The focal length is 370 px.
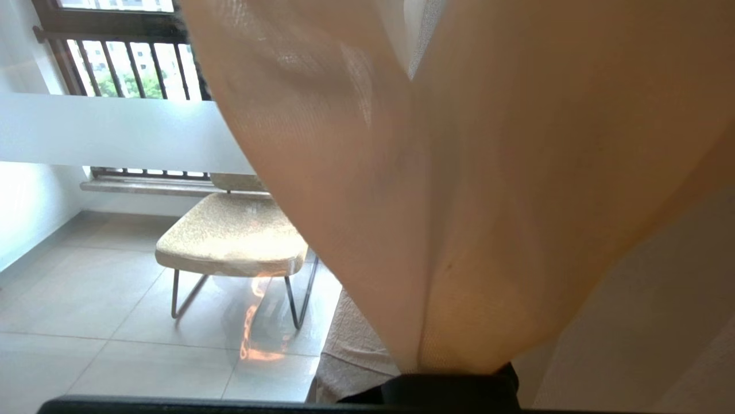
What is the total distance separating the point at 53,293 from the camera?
1.613 metres

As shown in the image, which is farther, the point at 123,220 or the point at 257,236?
the point at 123,220

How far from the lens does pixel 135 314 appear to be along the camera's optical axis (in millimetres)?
1540

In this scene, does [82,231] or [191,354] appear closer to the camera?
[191,354]

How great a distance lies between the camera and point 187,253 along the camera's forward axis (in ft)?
4.330

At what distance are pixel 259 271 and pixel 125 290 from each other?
806 mm

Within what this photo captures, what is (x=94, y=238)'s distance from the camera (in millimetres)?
1887

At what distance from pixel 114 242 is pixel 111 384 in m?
0.828

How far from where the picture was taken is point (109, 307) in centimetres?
156.4

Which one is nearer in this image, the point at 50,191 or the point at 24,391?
the point at 24,391

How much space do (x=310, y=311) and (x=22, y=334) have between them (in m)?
1.151

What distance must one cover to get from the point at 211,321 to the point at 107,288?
55.9cm

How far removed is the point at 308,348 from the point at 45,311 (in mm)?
1157

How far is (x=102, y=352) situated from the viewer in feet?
4.580

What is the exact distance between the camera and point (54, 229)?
1.830 metres

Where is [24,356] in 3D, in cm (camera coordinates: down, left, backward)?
(53.8, 132.3, -138.1)

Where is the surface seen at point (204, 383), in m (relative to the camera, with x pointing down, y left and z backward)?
(0.604, 0.597, -1.300)

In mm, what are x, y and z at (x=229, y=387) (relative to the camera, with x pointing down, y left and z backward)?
(609, 503, -1286)

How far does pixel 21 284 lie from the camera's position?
1637mm

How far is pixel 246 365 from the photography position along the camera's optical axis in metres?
1.358

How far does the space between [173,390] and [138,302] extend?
0.525m
